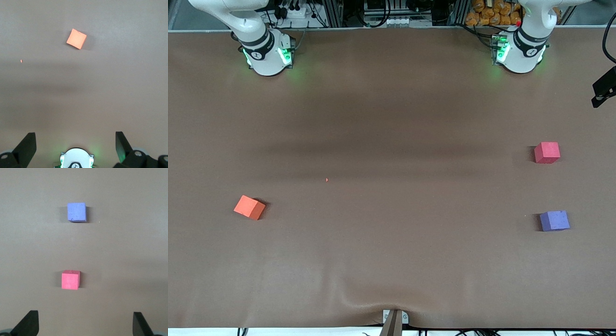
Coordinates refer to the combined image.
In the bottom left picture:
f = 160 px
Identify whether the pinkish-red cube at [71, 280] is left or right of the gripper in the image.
left

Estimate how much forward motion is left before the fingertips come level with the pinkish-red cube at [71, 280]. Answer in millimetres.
approximately 424 millimetres

